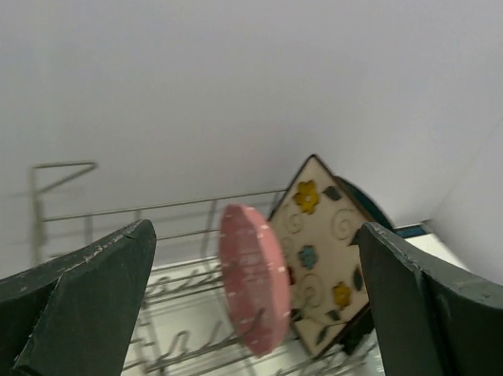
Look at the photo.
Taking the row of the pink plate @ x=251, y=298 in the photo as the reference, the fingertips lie above it.
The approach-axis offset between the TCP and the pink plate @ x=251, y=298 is 115 mm.
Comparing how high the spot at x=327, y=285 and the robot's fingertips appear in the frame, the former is lower.
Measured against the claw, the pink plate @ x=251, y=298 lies left.
